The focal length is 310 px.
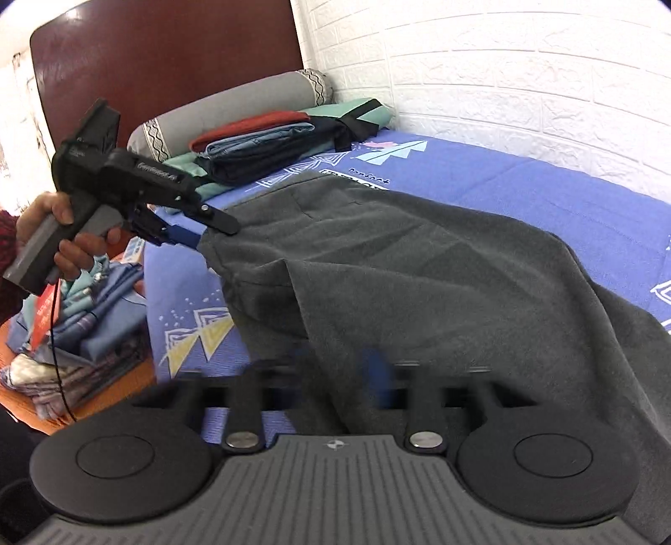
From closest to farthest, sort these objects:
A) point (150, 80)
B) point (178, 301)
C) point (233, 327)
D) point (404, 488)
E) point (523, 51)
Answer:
point (404, 488)
point (233, 327)
point (178, 301)
point (523, 51)
point (150, 80)

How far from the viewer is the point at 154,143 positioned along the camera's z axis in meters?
0.663

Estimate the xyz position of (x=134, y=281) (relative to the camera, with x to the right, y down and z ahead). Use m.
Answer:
(-0.395, 0.022, 0.525)

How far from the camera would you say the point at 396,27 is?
0.537 metres

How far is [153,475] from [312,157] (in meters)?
0.620

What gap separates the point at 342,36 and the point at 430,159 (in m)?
0.536

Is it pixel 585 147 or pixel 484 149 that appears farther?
pixel 484 149

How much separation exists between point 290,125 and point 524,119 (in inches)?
17.56

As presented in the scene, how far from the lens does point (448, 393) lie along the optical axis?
0.256 ft

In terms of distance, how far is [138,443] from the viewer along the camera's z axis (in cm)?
4.8

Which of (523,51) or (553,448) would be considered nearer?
(553,448)

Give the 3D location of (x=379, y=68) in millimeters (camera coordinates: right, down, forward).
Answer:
(109, -505, 662)

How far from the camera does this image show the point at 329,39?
0.741 meters

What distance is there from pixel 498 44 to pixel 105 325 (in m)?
0.823

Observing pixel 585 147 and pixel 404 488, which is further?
pixel 585 147

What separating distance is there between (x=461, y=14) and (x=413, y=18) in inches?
4.95

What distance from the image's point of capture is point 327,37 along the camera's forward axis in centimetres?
74.3

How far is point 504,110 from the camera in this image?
1.502 ft

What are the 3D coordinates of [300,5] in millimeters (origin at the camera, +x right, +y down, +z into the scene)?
(-113, -855, 738)

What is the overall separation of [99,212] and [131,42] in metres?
0.917

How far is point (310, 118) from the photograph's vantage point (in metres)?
0.645

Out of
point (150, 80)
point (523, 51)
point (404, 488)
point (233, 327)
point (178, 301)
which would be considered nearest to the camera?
point (404, 488)

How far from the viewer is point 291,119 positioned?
1.919ft
